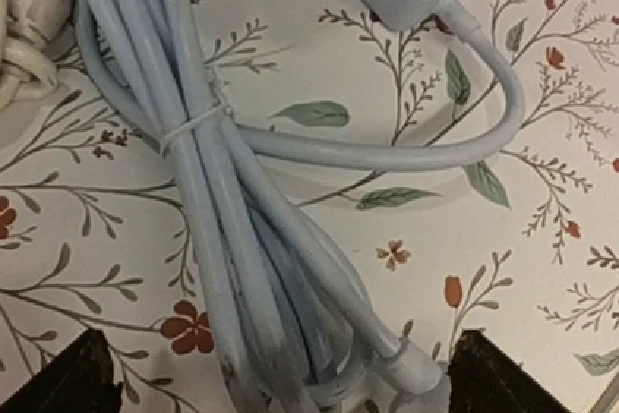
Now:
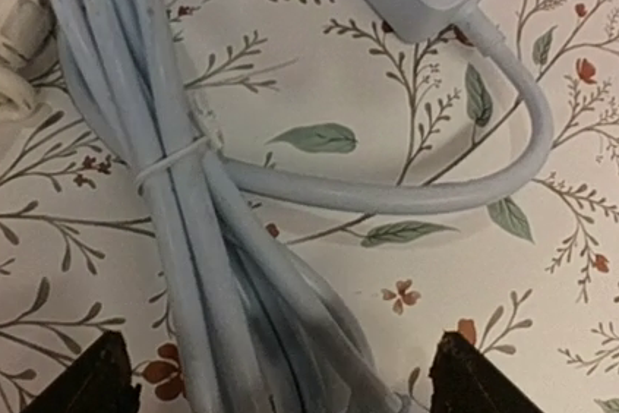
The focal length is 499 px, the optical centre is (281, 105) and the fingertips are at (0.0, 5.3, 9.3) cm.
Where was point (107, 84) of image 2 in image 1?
[135, 56]
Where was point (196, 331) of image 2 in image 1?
[220, 279]
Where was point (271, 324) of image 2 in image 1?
[279, 277]
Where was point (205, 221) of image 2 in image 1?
[226, 175]
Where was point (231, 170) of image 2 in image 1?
[245, 134]
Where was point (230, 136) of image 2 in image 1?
[236, 112]
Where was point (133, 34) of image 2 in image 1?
[158, 14]
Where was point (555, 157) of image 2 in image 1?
[527, 133]
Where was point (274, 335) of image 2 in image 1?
[281, 288]
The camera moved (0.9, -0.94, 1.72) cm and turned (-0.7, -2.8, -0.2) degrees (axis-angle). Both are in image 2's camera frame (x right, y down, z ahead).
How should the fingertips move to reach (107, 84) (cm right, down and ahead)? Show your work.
Match in image 1: (135, 56)
Lens distortion: small
Without the rotation = (135, 56) rotated by (0.7, 2.8, 0.2) degrees = (161, 50)
Shift in x = 161 − 107 = 54 px
Pixels from centre = 161 − 281 = -120 px
Depth = (focal length × move right − pixels from centre × move ahead) ÷ shift = (499 × 0.9 − (-120) × 1.72) ÷ 54 = (449.1 − (-206.4)) ÷ 54 = 655.5 ÷ 54 = 12.1 cm
Right of the camera ≈ -4.4 cm
Down from the camera ≈ -0.5 cm
From the fingertips = (right, down, depth) − fingertips = (-4.4, -0.5, 12.1) − (0.0, 5.3, 9.3) = (-4.4, -5.8, 2.8) cm
Between the fingers? no
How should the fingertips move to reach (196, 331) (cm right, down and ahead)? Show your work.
Match in image 1: (220, 279)
Lens distortion: too large to triangulate
Depth ≈ 9.8 cm
Right of the camera ≈ -1.8 cm
Down from the camera ≈ 4.8 cm
From the fingertips = (right, down, depth) − fingertips = (-1.8, 4.8, 9.8) − (0.0, 5.3, 9.3) = (-1.8, -0.5, 0.5) cm
Between the fingers? maybe
